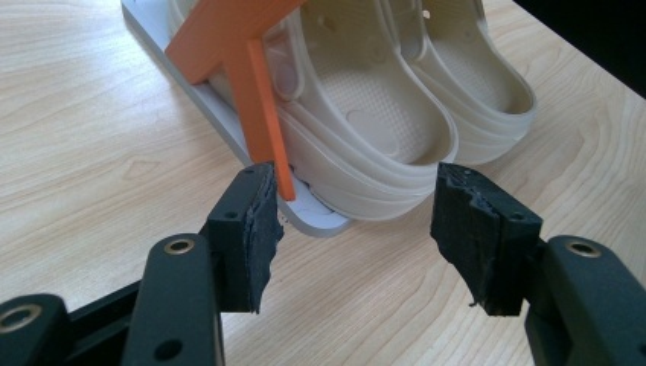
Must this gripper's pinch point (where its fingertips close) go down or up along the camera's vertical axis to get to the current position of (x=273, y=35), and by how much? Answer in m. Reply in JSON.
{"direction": "up", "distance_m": 0.079}

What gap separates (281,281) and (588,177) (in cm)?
31.9

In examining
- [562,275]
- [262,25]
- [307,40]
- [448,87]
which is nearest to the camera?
[562,275]

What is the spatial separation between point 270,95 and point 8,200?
0.145 meters

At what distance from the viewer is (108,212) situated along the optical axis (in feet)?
0.585

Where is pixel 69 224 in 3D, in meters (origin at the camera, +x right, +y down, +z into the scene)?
(-0.131, 0.021, 0.169)

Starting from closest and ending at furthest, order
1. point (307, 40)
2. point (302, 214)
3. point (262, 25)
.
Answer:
point (262, 25), point (302, 214), point (307, 40)

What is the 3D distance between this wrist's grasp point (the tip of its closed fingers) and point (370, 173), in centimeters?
6.2

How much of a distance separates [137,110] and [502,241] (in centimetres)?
22.7

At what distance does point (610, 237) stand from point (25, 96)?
448 millimetres

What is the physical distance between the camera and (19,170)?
6.99 inches

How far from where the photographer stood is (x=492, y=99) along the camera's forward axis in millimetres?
260

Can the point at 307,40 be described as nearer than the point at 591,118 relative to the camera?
Yes

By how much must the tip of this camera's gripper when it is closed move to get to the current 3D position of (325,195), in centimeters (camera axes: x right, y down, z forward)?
(-0.9, 0.6, 8.7)

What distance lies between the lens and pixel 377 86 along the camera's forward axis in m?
0.222

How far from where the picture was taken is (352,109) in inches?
8.47

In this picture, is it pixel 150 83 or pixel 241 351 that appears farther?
pixel 150 83

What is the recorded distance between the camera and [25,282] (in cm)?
15.1

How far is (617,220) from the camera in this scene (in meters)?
0.297

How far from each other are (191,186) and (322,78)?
111 millimetres

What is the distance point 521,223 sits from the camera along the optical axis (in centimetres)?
7.1

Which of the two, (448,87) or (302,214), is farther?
(448,87)

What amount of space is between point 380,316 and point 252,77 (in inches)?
5.82

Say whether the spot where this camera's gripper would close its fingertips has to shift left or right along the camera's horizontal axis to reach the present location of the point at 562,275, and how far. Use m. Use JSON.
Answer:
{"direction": "right", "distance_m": 0.035}

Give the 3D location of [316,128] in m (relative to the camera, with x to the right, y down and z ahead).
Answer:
(-0.004, -0.029, 0.179)

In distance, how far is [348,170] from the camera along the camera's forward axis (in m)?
0.176

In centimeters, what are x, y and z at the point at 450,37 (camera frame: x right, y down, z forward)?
(10.8, -12.4, 28.0)
